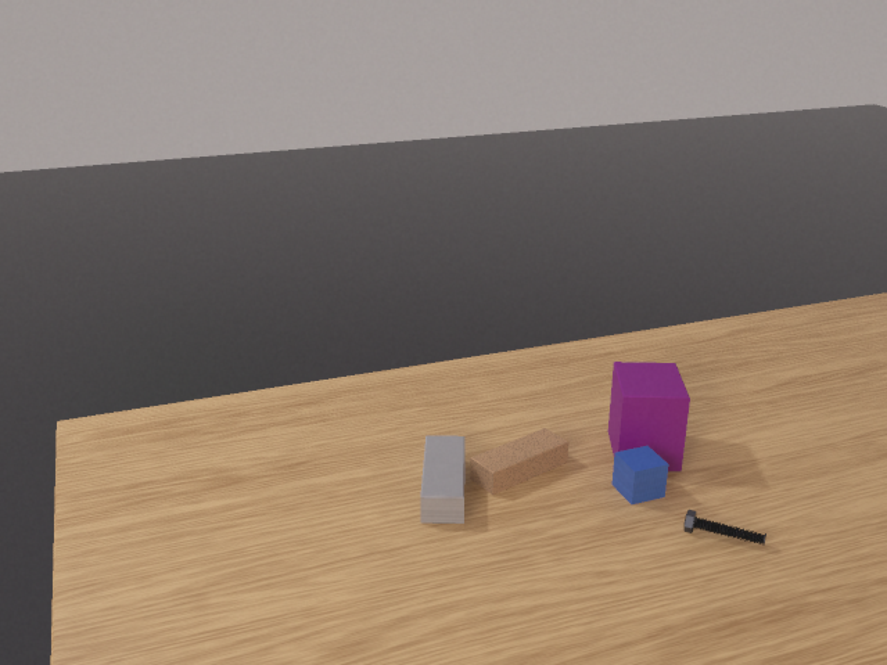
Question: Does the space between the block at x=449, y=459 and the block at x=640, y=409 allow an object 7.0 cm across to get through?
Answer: yep

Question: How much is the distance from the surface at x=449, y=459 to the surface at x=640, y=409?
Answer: 16.8 cm

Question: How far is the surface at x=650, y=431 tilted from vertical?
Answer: 0°

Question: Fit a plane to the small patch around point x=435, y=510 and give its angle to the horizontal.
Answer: 90°

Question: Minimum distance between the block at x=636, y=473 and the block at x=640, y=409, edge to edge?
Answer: 1.0 cm

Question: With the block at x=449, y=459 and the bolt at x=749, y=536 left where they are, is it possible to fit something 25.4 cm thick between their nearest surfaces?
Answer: nope

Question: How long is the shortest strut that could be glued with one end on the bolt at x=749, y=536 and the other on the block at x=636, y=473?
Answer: 3.8 cm

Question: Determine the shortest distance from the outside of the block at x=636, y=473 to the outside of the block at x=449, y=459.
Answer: 12.6 cm

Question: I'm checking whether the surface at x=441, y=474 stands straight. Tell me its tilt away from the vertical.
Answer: 90°

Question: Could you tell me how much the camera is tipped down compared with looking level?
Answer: 24°

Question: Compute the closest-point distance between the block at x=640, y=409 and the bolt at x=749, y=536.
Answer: 7.5 cm

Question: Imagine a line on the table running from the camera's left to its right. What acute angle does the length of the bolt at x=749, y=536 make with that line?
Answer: 25°

